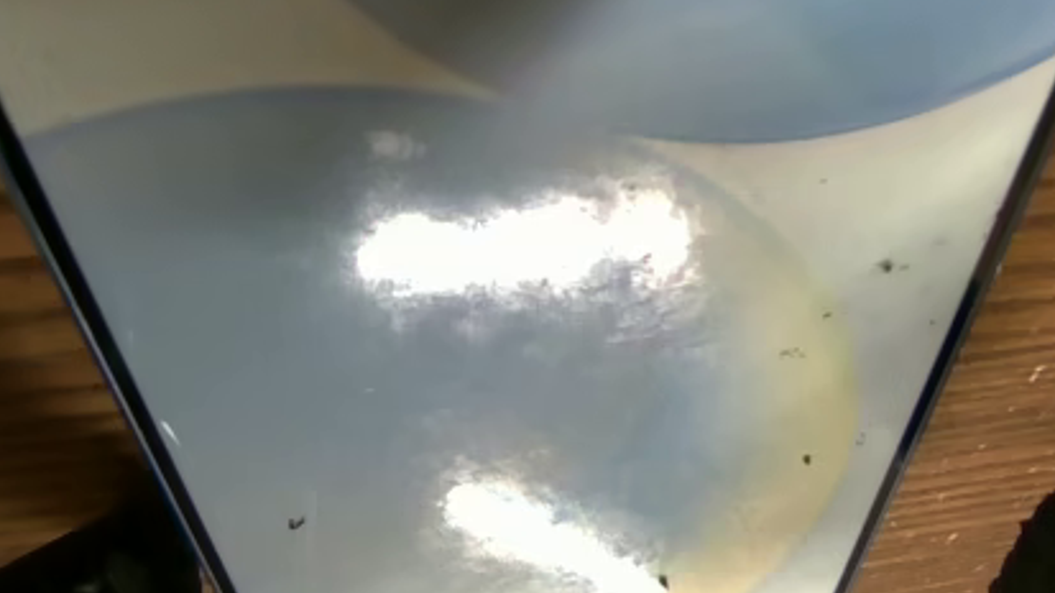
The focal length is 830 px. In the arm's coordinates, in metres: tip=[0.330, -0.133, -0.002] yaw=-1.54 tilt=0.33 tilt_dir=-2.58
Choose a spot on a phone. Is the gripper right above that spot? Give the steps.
Phone: at (519, 113)
Spot straight below the gripper: (556, 552)
Gap right in the picture ~ -0.003 m
Gap up in the picture ~ 0.058 m
Picture right, in the arm's axes = (cos(yaw), sin(yaw)) = (cos(-1.54), sin(-1.54)) = (0.031, -1.000)
Picture up, in the arm's axes = (-sin(yaw), cos(yaw)) = (1.000, 0.031)
Move = gap right * picture right + gap up * picture up = -0.003 * (0.031, -1.000) + 0.058 * (1.000, 0.031) = (0.058, 0.005) m
New position = tip + move = (0.330, -0.133) + (0.058, 0.005) = (0.388, -0.128) m
Distance to move = sqrt(0.058**2 + 0.005**2) = 0.058 m
Lined up (within 0.02 m)? 0.058 >= 0.02, so no
